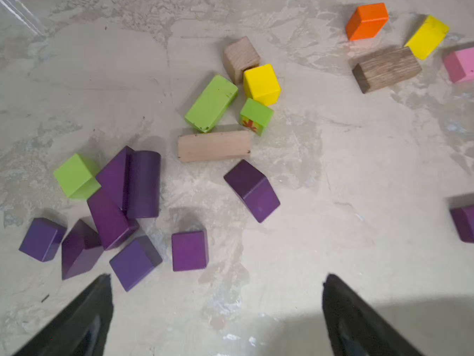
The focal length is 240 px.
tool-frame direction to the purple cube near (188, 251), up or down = down
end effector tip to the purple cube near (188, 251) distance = 12 centimetres
